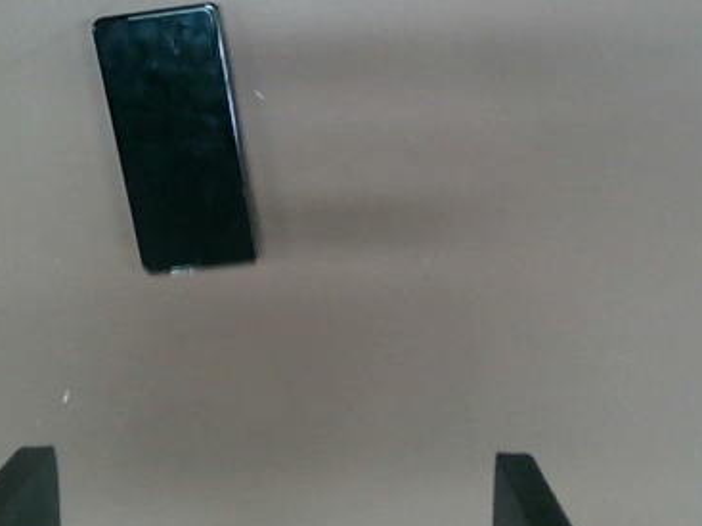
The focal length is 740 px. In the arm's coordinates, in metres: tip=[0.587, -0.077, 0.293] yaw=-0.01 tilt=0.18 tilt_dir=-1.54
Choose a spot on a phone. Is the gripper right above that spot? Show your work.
Phone: pixel (163, 58)
Where the gripper would land: (305, 155)
Gap right in the picture ≈ -0.080 m
Gap up in the picture ≈ 0.060 m
Picture right, in the arm's axes = (cos(yaw), sin(yaw)) = (cos(-0.01), sin(-0.01)) = (1.000, -0.010)
Picture up, in the arm's axes = (-sin(yaw), cos(yaw)) = (0.010, 1.000)
Move = gap right · picture right + gap up · picture up = -0.080 · (1.000, -0.010) + 0.060 · (0.010, 1.000) = (-0.079, 0.061) m
Goal = tip + move = (0.587, -0.077) + (-0.079, 0.061) = (0.508, -0.016) m
Distance to move = √((-0.079)² + 0.061²) = 0.100 m
Lined up (within 0.02 m)? 0.100 ≥ 0.02, so no
